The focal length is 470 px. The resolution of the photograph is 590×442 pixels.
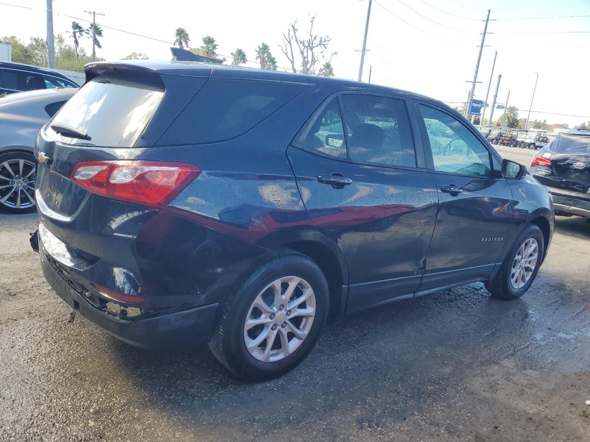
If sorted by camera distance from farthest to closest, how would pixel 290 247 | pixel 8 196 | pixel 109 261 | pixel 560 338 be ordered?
pixel 8 196 → pixel 560 338 → pixel 290 247 → pixel 109 261

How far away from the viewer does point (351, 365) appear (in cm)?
315

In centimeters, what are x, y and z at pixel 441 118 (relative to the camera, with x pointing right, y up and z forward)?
(118, 83, 379)

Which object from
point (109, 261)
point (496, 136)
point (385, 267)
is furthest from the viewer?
point (496, 136)

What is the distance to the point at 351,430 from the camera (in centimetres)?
250

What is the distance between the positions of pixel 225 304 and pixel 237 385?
1.95ft

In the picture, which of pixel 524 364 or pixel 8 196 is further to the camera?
pixel 8 196

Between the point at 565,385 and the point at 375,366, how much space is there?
1.30 metres

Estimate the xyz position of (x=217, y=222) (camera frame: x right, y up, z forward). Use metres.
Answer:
(-0.39, -0.01, 2.40)

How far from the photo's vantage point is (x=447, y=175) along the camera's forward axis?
365cm

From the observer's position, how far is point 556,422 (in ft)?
9.09

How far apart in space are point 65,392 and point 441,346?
2.58m

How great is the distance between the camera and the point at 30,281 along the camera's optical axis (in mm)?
3934

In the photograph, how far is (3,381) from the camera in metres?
2.62

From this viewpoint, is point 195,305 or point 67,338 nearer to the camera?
point 195,305

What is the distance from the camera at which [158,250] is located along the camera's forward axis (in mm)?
2277

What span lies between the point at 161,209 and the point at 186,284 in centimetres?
41

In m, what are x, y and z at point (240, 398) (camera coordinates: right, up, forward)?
(-0.31, -1.01, 2.68)

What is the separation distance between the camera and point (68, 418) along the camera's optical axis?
2373 millimetres

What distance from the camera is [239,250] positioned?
8.16 ft

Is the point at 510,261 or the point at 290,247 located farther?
the point at 510,261

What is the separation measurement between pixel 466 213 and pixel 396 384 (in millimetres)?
1548

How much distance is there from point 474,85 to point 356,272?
42.5 metres
